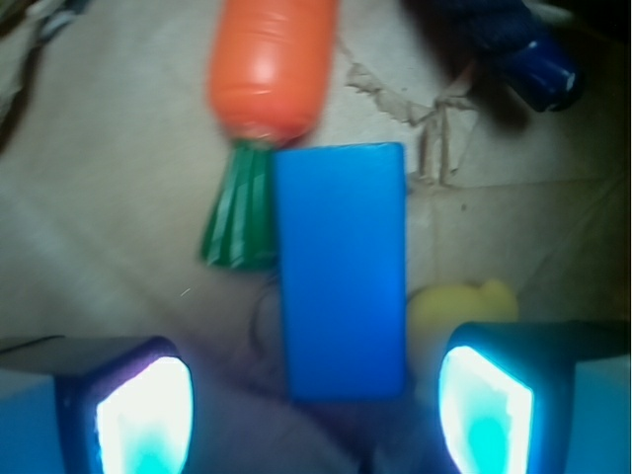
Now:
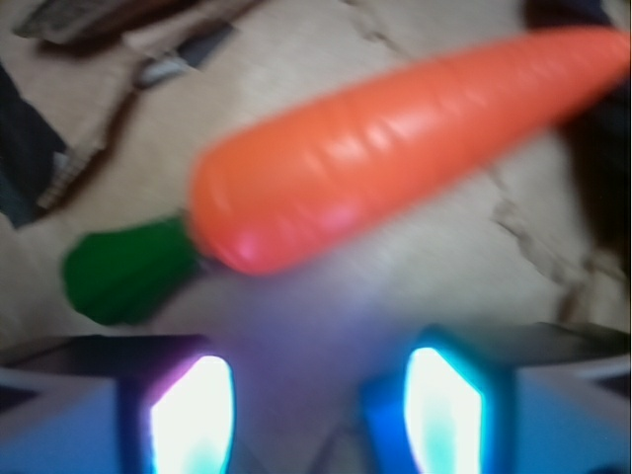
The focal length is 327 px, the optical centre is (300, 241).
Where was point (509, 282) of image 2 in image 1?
[370, 132]
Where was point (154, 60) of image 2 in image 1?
[49, 18]
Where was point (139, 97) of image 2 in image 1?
[43, 49]
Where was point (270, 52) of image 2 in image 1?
out of view
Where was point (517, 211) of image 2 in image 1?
[365, 71]
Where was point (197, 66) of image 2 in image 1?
[81, 12]
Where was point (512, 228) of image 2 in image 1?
[363, 87]
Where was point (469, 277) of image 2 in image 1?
[335, 134]
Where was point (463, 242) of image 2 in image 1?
[323, 106]
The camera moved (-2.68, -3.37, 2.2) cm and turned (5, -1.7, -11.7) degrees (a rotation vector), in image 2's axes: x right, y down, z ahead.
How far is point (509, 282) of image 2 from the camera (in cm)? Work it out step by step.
In image 1: (370, 132)
Lens distortion: too large to triangulate
Depth by eye: about 9.2 cm
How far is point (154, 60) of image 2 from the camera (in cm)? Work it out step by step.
In image 1: (49, 18)
Lens distortion: too large to triangulate
Depth by eye: about 8.4 cm
